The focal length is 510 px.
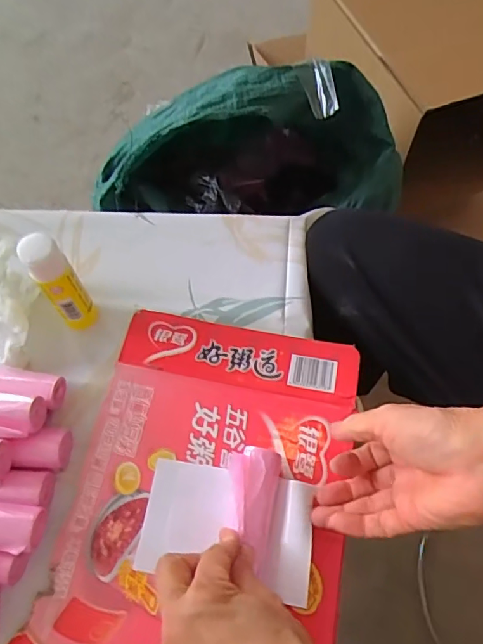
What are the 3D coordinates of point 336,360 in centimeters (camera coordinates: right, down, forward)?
(8.0, 3.2, 42.7)

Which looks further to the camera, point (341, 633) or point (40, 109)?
point (40, 109)

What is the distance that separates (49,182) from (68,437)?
859mm

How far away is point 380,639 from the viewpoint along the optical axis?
698 mm

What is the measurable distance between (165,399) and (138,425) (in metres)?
0.03

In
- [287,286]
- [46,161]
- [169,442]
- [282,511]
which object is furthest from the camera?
[46,161]

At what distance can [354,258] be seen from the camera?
0.44 meters

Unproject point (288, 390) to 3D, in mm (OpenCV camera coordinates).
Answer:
(39, 56, 416)

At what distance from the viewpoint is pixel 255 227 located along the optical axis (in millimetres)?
497

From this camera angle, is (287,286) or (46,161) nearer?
(287,286)

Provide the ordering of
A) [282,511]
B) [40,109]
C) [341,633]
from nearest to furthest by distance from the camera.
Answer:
[282,511] → [341,633] → [40,109]

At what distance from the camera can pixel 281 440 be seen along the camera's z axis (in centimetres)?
40.0

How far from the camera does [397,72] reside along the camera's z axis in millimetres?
756

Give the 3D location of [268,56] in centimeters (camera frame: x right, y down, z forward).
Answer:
(6.1, -60.6, 115.9)

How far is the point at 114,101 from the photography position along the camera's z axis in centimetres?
118.3

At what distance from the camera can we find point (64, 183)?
1.11m

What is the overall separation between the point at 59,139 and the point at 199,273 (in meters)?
0.88

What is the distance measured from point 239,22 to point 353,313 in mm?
1263

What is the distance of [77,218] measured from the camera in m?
0.50

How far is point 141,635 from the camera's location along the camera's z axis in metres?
0.34

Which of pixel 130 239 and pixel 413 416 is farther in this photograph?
pixel 130 239

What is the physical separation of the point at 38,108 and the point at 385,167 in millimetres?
972

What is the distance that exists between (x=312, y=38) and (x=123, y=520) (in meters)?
1.02
